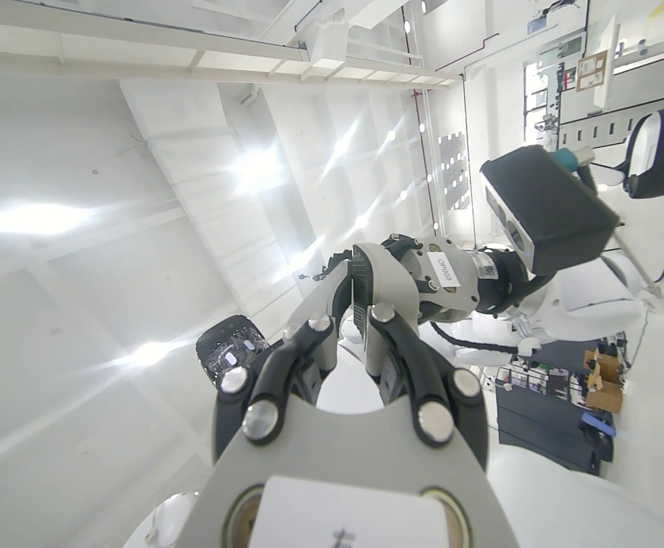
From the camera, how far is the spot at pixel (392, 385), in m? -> 0.079 meters
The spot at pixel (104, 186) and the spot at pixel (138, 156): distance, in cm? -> 73.3 centimeters
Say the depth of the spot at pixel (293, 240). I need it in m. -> 5.859 meters
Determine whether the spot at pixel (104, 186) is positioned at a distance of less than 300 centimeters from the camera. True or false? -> False
